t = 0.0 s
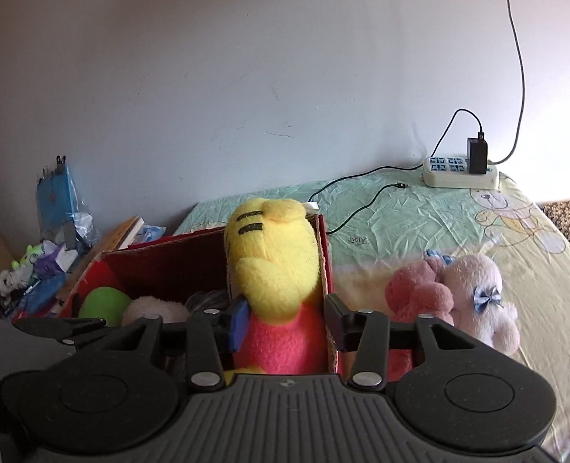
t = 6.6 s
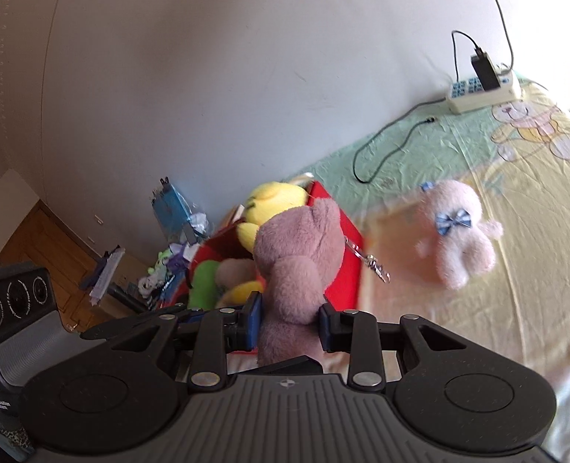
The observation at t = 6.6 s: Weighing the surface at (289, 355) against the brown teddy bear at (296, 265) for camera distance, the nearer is the surface at (289, 355).
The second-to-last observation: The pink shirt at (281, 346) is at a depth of 0.150m.
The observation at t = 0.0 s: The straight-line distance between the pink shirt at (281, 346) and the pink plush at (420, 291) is 0.144m.
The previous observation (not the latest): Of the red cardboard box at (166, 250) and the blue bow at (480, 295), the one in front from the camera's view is the blue bow.
